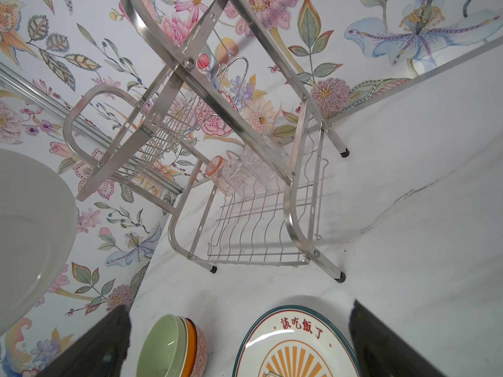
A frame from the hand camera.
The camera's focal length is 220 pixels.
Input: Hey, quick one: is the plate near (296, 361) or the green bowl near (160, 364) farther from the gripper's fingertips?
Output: the green bowl
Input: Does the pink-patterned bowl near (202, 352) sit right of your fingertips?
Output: nope
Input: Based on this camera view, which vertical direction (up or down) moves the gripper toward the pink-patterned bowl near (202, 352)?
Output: down
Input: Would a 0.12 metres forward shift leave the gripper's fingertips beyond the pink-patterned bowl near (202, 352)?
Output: nope
